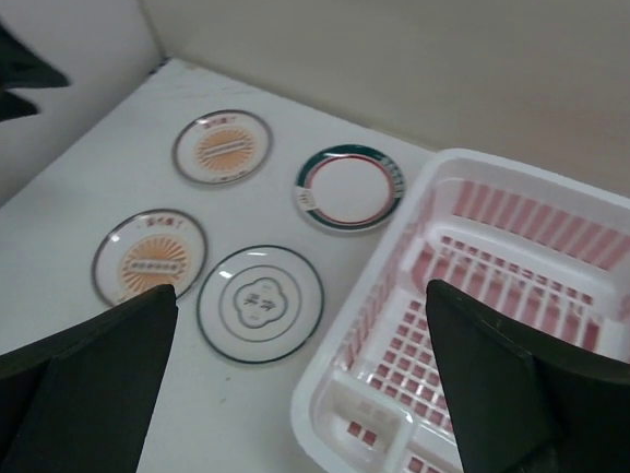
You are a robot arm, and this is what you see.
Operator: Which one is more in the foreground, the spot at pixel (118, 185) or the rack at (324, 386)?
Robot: the rack at (324, 386)
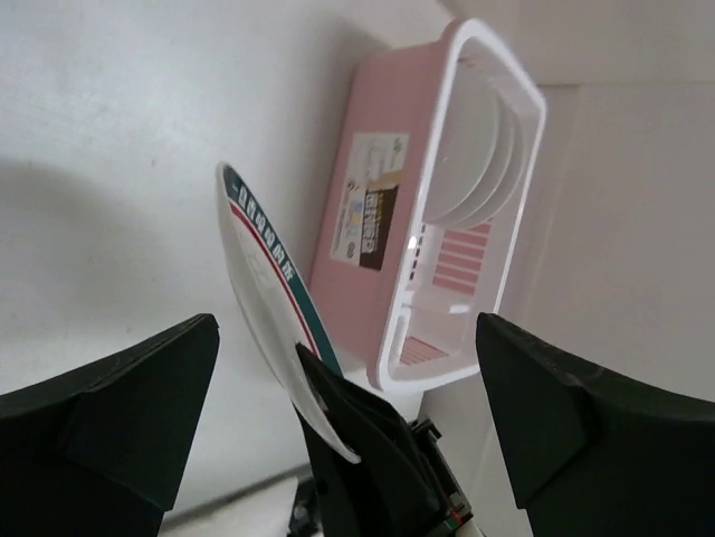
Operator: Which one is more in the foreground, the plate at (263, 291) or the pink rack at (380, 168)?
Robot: the plate
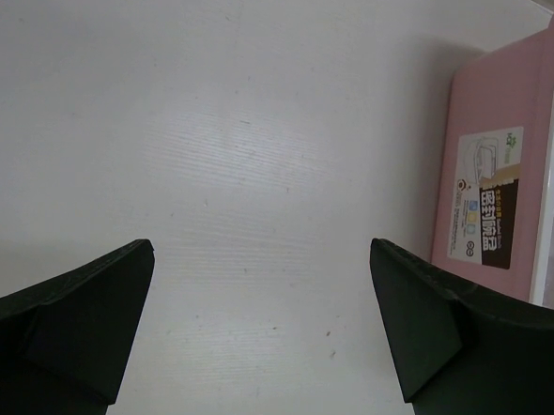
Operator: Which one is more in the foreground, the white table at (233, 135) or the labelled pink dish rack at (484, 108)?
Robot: the white table
